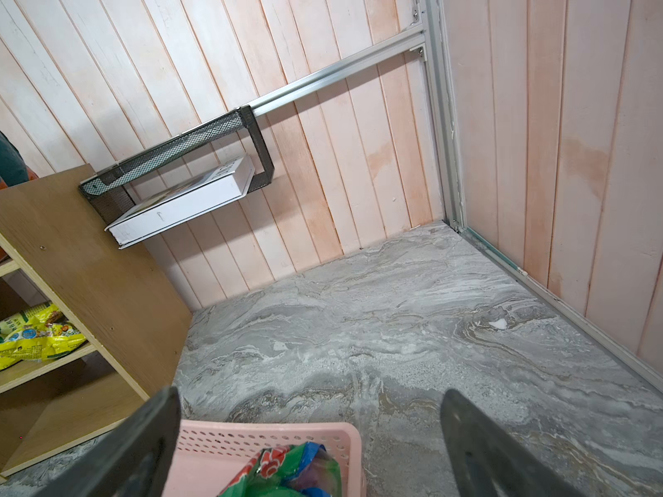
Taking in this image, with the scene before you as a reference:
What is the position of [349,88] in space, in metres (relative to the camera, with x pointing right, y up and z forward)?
(0.036, 0.313, 0.585)

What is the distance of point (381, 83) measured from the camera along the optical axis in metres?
0.59

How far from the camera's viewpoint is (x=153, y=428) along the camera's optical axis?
0.230 feet

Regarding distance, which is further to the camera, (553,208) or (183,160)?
(183,160)

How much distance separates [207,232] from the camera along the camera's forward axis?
66.6 centimetres

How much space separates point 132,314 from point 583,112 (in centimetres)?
72.1

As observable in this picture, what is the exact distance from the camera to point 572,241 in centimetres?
42.4

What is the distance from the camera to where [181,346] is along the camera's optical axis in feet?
1.96

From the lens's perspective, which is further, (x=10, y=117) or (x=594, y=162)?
(x=10, y=117)

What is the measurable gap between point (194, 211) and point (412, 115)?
491 millimetres

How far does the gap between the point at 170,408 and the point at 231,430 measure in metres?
0.30

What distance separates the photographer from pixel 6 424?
0.48 metres

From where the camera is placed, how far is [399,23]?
55.6 cm

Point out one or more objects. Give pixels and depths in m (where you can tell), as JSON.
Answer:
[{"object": "floor", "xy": [309, 392], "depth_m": 0.428}, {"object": "small green fertilizer bag", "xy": [285, 469]}]

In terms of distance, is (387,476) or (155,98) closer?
(387,476)

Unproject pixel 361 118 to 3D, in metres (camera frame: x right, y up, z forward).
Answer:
(0.061, 0.265, 0.610)

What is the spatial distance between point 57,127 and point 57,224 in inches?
12.21

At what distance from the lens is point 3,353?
0.36m
